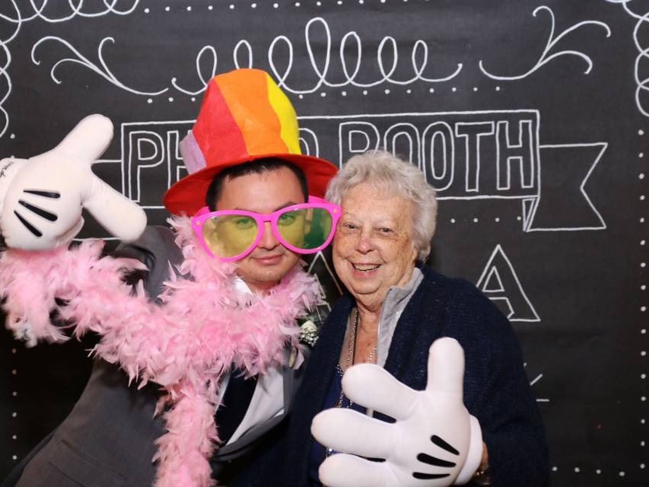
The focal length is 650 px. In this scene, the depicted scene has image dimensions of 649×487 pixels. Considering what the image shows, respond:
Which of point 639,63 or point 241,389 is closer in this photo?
point 241,389

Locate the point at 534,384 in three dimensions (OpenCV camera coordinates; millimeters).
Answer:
(669, 450, 2071)

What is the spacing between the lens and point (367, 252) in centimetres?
147

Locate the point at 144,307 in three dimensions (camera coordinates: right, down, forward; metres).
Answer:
(-0.39, 0.14, 1.41)

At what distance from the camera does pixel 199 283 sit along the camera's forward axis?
1485 millimetres

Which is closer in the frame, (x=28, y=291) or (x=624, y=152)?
(x=28, y=291)

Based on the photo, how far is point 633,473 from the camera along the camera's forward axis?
203 centimetres

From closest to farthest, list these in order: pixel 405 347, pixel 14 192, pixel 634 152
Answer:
pixel 14 192 < pixel 405 347 < pixel 634 152

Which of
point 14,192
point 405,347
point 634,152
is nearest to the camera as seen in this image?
point 14,192

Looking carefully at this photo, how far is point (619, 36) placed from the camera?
201 cm

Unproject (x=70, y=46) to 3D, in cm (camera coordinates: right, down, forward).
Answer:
(-85, -66, 218)

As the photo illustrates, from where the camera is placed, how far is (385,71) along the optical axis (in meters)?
2.08

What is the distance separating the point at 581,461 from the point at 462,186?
942 mm

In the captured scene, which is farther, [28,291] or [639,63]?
[639,63]

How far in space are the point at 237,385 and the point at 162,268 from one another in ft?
1.11

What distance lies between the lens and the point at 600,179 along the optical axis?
2027mm

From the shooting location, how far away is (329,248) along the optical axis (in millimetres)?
2191

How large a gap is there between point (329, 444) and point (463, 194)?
119cm

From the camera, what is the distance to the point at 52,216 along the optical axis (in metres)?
1.20

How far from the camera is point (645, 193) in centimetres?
201

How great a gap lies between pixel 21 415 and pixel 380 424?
1606 mm

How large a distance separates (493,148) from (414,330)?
85 cm

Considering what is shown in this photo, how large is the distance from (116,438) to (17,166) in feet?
2.08
